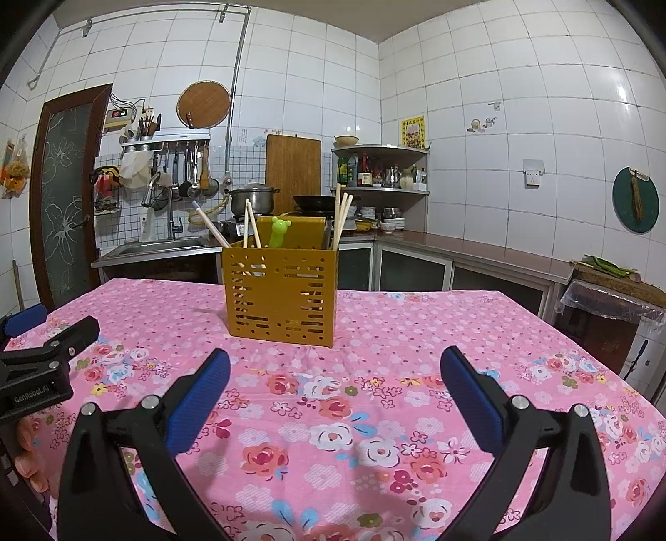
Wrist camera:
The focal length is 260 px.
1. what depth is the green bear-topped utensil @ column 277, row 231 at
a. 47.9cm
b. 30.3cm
b
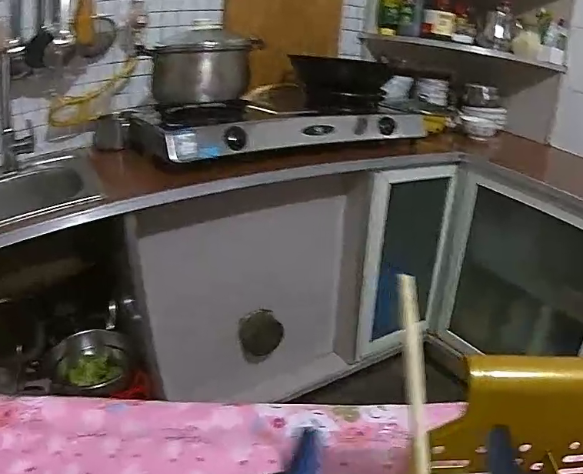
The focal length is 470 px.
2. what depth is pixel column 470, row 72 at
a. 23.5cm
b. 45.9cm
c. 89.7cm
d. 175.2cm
d
